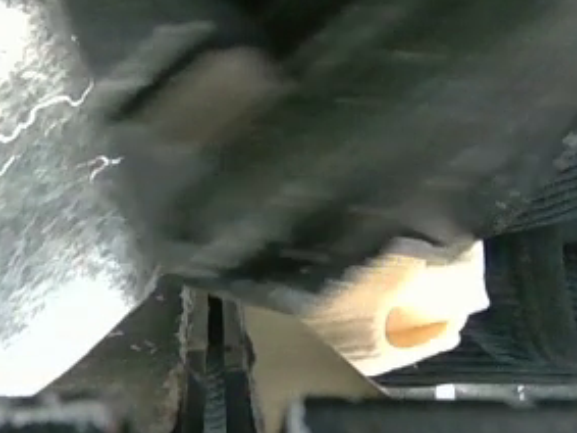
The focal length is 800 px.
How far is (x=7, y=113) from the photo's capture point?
15.7cm

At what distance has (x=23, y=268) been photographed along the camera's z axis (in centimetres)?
16.2

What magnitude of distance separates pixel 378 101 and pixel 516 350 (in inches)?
4.72

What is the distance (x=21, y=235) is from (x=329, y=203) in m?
0.117

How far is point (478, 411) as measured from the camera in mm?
36

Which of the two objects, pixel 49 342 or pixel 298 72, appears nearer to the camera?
pixel 298 72

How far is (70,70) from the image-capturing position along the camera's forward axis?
0.515 ft

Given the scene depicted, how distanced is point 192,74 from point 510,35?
0.065 ft

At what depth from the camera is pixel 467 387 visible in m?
0.165

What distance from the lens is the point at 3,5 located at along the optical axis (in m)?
0.154

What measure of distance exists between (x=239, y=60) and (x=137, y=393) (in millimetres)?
42

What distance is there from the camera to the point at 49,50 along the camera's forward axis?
15.6cm

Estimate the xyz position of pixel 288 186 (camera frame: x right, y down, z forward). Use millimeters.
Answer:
(0, -2, 55)

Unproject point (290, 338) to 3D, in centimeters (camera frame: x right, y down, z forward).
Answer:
(0.0, 1.4, 9.8)

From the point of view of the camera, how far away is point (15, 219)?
160mm

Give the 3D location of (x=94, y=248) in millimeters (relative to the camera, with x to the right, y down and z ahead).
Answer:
(-40, 6, 162)

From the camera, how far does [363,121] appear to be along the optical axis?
0.173 feet
